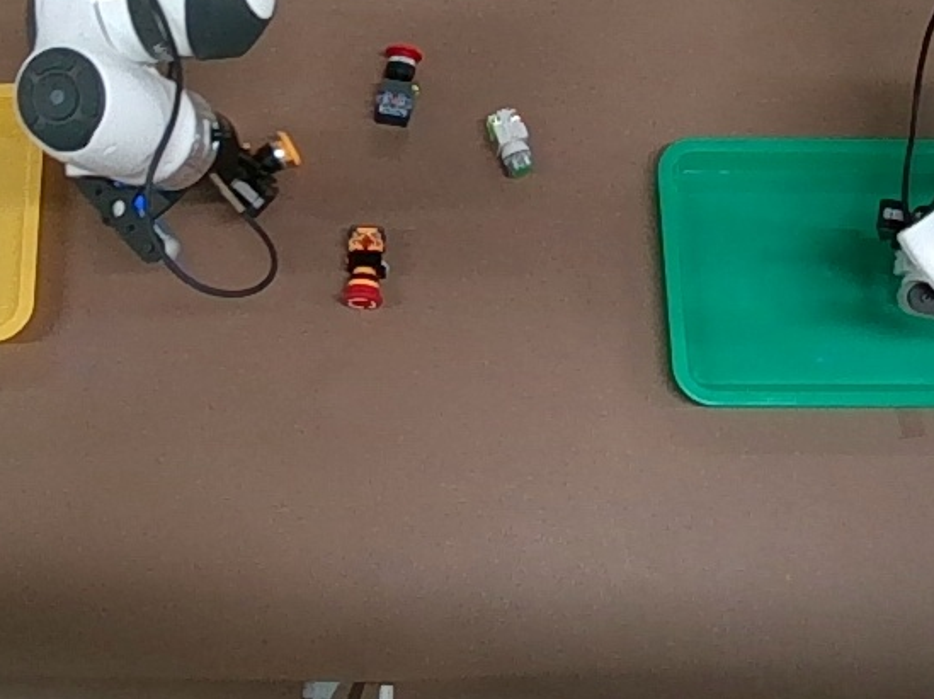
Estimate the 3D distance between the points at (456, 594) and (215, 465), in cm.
24.9
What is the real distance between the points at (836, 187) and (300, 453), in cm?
59.2
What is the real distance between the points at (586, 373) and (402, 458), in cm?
19.2
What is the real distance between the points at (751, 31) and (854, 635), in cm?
59.5
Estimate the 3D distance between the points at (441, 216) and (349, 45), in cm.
21.2
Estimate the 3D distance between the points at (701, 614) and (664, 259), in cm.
32.2
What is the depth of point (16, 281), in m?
1.059
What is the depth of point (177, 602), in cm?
98.9
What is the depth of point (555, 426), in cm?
103.9
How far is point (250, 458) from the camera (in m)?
1.028
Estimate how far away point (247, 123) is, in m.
1.137
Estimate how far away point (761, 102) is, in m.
1.146
